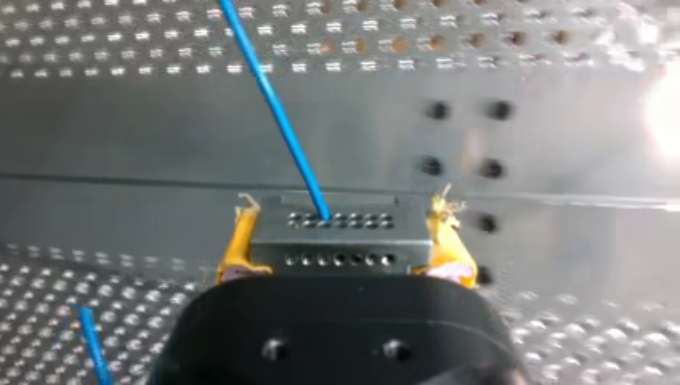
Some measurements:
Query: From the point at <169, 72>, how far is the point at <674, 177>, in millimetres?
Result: ~279 mm
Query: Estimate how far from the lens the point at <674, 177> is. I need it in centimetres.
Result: ~23.3 cm
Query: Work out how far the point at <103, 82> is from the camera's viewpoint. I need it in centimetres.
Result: ~30.6 cm
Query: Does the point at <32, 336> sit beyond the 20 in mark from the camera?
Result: no
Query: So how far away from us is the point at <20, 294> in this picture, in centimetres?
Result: ~36.8 cm
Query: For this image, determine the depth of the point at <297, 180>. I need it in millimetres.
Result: ~285 mm
